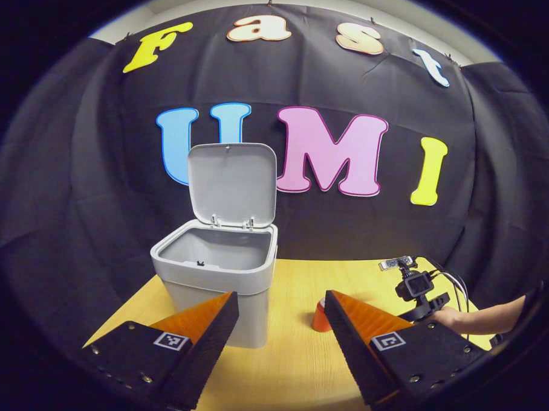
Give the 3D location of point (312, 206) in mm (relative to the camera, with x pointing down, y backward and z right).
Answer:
(4, -646, 130)

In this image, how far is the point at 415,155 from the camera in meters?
0.541

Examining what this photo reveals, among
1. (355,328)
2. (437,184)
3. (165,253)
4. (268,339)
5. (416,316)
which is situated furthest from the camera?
(437,184)

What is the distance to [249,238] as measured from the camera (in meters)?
0.426

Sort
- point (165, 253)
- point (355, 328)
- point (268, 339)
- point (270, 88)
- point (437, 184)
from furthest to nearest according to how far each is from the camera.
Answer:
1. point (437, 184)
2. point (270, 88)
3. point (268, 339)
4. point (165, 253)
5. point (355, 328)

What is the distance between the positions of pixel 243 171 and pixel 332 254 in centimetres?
54.5

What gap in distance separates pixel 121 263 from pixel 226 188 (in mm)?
769

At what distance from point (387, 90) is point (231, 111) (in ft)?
1.746

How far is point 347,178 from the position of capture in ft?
1.949

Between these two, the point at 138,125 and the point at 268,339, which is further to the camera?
the point at 138,125

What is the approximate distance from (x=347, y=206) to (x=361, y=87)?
0.478 m

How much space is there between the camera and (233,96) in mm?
511

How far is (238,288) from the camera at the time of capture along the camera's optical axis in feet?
0.822

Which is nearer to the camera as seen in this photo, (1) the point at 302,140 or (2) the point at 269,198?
(2) the point at 269,198

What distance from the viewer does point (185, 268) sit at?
0.805 ft

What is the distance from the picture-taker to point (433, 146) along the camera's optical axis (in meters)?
0.519

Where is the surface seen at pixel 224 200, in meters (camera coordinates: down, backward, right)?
(-0.014, -0.410, -0.110)

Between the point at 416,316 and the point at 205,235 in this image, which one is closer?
the point at 416,316

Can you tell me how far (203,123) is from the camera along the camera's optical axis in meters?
0.542

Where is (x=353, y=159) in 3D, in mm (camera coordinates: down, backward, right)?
(-170, -568, 252)

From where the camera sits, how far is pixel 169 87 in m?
0.490

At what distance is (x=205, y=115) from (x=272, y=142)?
0.803 ft

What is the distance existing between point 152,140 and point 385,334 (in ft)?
2.565
